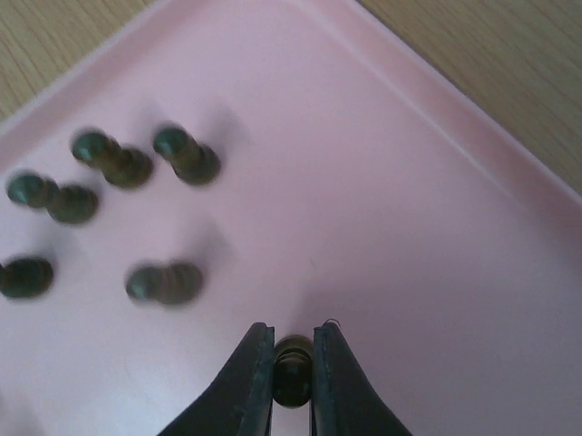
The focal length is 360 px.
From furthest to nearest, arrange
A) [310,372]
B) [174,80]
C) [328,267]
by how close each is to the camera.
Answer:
[174,80] > [328,267] > [310,372]

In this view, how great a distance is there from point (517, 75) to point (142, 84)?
13.6 cm

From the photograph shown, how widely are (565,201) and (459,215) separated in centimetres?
2.9

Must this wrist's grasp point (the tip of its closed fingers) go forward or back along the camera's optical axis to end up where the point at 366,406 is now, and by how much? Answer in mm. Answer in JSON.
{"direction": "back", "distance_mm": 41}

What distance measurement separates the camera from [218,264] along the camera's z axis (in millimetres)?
119

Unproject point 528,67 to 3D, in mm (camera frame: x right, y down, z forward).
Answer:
(82, -52, 122)

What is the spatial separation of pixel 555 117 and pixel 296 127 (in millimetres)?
86

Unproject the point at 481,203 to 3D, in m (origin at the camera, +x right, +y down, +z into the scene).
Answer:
(0.060, -0.004, 0.112)

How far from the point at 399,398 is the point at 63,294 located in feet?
0.382

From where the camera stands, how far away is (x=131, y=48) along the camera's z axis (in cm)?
13.2

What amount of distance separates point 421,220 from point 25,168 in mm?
145

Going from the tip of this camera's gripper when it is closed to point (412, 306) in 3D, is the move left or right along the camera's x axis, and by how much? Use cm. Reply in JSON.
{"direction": "right", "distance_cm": 3.6}

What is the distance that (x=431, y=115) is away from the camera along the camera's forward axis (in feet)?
0.388

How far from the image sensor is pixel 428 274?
0.110 metres

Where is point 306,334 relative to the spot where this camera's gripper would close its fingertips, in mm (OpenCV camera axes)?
(4, 3, 16)

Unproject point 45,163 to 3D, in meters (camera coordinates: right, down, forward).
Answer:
(-0.093, -0.020, 0.134)

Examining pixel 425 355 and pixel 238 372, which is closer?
pixel 238 372

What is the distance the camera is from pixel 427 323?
107 mm

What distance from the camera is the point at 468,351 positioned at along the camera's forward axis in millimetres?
104

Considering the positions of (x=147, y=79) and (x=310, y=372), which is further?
(x=147, y=79)

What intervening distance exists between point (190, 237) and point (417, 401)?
0.087 meters

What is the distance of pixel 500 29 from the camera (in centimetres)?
12.6

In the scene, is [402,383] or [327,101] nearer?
[402,383]

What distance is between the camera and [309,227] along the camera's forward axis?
0.385ft

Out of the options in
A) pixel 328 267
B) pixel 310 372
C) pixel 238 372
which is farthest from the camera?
pixel 328 267

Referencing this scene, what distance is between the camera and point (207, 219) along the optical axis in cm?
12.2

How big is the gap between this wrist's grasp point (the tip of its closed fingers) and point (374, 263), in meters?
0.036
